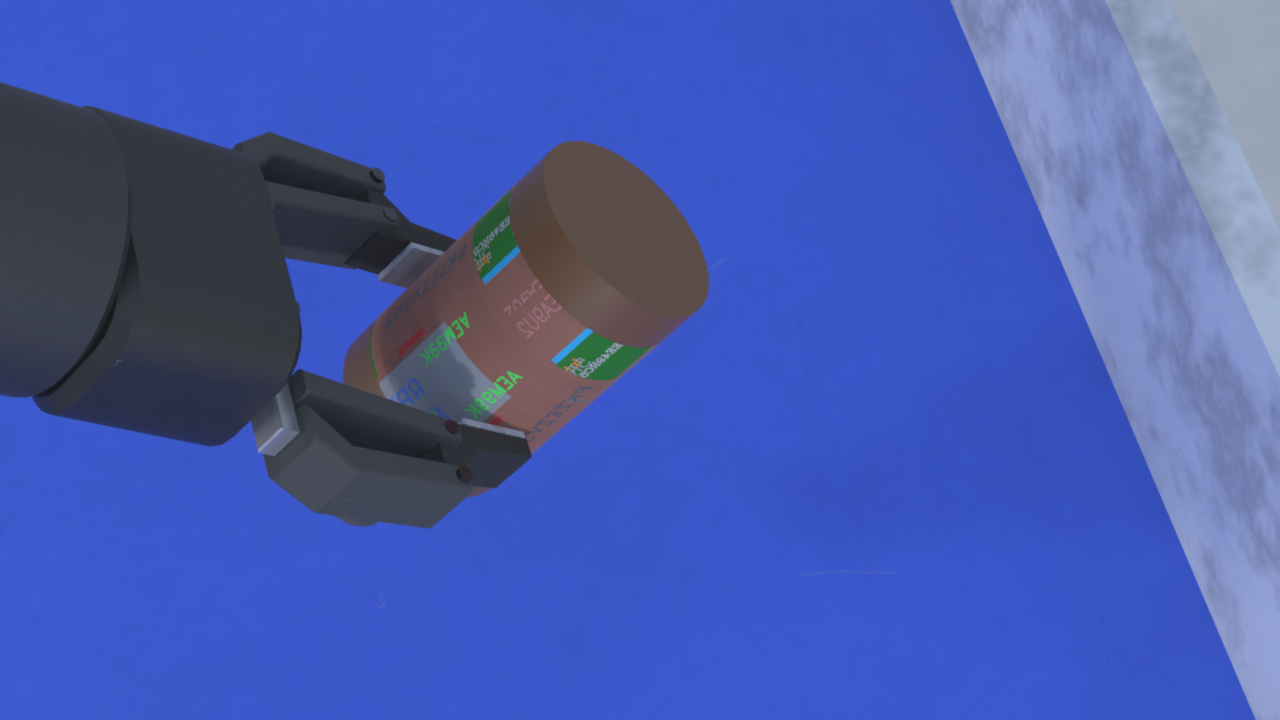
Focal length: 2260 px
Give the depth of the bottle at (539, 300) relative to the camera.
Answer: Around 0.605 m.
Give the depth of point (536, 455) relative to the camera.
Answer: Around 0.798 m.
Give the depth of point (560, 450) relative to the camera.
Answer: Around 0.799 m.
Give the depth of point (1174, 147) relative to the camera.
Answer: Around 0.702 m.
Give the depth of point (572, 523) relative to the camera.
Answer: Around 0.786 m.
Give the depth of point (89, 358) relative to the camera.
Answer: Around 0.539 m.
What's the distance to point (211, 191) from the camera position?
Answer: Around 0.574 m.
